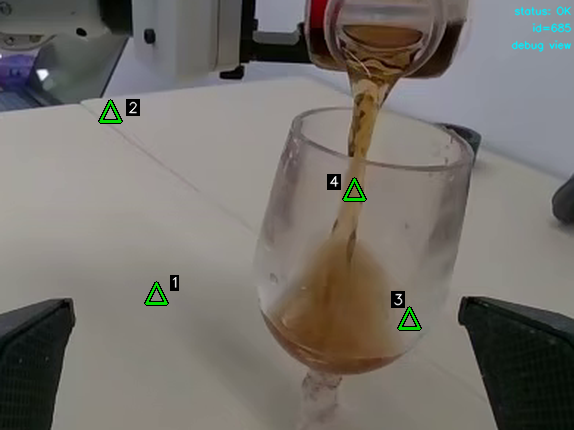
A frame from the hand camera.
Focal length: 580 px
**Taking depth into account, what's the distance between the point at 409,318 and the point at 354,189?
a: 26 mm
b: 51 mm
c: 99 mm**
b: 51 mm

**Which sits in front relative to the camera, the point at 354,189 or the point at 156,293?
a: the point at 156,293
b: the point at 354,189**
b: the point at 354,189

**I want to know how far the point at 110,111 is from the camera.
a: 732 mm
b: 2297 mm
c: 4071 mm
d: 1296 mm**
a: 732 mm

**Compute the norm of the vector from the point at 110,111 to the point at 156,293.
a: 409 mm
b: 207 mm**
a: 409 mm

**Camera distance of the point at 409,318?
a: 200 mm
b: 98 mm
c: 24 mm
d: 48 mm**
a: 200 mm

